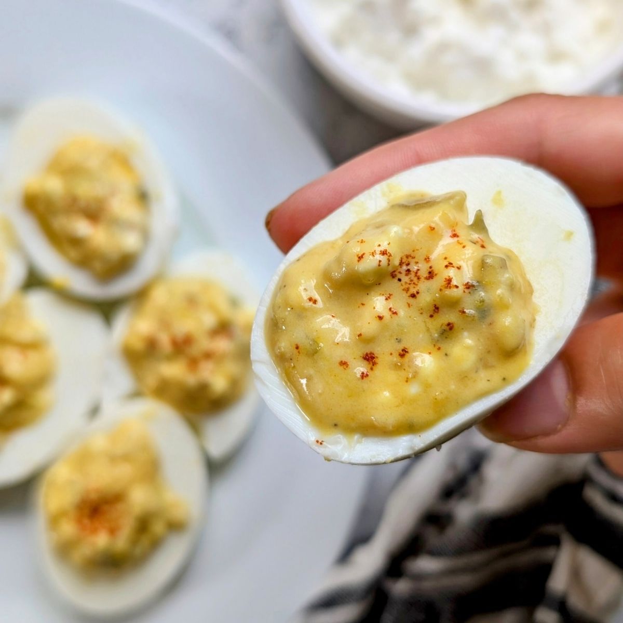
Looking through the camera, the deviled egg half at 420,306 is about 5.7 in away.
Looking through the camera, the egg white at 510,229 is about 6.1 in away.
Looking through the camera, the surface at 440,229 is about 5.8 in away.
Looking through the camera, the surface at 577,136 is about 7.1 in away.
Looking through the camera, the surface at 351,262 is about 5.6 in away.
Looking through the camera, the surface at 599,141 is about 7.0 in away.
